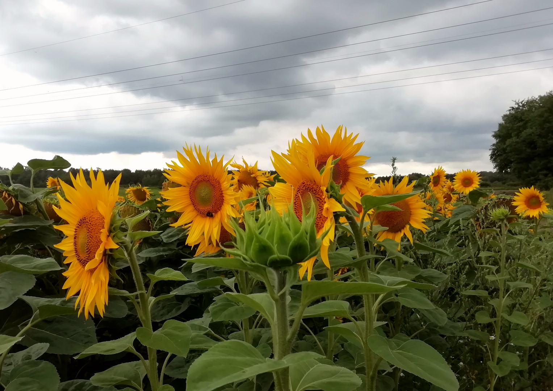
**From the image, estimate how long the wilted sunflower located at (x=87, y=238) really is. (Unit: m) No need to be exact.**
0.22

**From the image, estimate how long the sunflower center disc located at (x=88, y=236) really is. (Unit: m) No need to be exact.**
0.09

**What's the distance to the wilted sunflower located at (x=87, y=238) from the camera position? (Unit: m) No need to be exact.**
0.71

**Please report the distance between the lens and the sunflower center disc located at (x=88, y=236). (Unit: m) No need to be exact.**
0.71

